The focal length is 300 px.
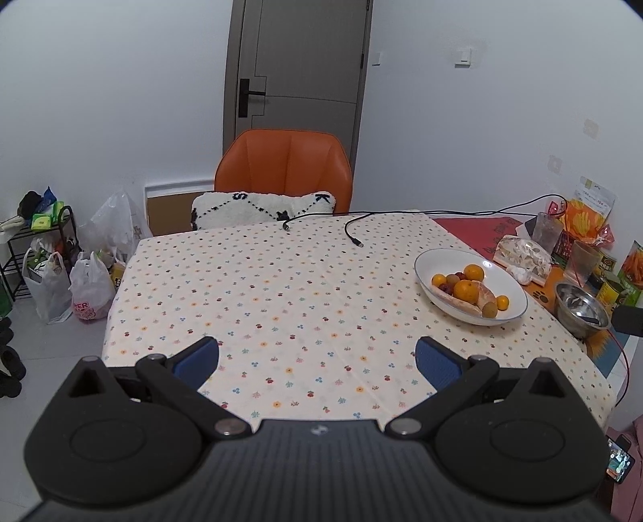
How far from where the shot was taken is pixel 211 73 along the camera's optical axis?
1330mm

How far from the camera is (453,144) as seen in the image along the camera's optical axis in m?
1.161

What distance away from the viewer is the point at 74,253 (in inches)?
52.34

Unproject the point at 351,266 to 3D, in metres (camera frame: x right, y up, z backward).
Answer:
(0.056, 0.005, -0.521)

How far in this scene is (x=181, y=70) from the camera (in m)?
1.248

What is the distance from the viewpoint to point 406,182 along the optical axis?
1.511m

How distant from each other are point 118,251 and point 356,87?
1748 mm

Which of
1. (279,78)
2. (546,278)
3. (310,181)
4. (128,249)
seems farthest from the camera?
(279,78)

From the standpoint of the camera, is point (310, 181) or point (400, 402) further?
point (310, 181)

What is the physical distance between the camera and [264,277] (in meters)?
0.468

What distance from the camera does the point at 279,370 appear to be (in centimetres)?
31.5

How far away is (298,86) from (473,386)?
1868 mm

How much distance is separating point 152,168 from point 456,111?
162.3cm

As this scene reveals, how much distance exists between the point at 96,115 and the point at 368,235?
164.6cm

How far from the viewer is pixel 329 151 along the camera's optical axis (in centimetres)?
98.7

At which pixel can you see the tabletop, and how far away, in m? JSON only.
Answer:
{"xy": [281, 289], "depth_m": 0.443}

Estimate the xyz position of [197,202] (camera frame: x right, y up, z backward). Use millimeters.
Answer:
(-403, 220, -919)

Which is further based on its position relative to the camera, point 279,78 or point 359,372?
point 279,78
